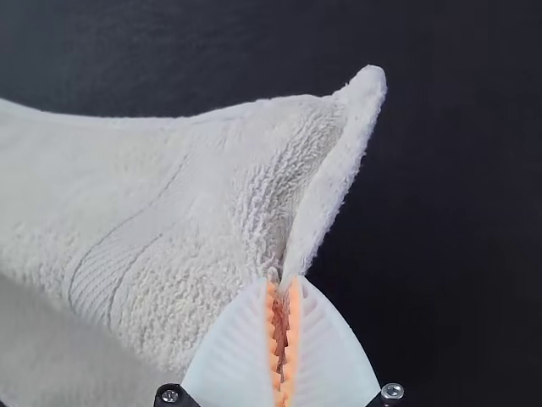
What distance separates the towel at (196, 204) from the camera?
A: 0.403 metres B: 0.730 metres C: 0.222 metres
C
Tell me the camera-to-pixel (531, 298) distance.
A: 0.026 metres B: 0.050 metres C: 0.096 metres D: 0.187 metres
D
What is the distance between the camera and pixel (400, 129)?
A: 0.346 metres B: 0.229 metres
B
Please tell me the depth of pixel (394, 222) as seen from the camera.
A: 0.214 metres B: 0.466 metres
A
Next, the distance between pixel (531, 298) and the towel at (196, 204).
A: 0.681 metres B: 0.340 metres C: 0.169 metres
C
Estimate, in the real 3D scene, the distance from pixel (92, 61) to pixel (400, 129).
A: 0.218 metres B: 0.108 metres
A
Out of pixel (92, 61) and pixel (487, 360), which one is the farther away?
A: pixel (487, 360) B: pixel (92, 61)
B
